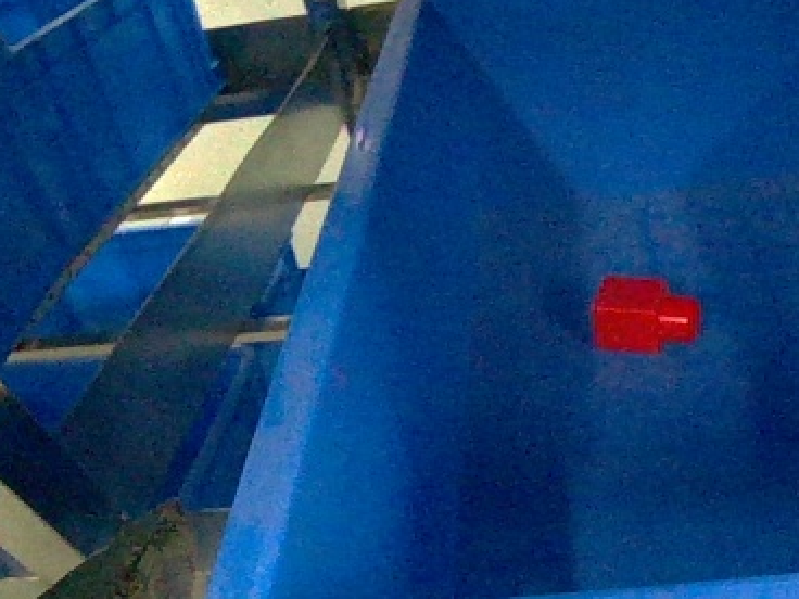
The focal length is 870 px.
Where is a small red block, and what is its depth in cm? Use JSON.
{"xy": [645, 315], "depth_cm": 49.5}
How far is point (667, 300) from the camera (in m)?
0.499
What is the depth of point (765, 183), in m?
0.624
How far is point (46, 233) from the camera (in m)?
0.688
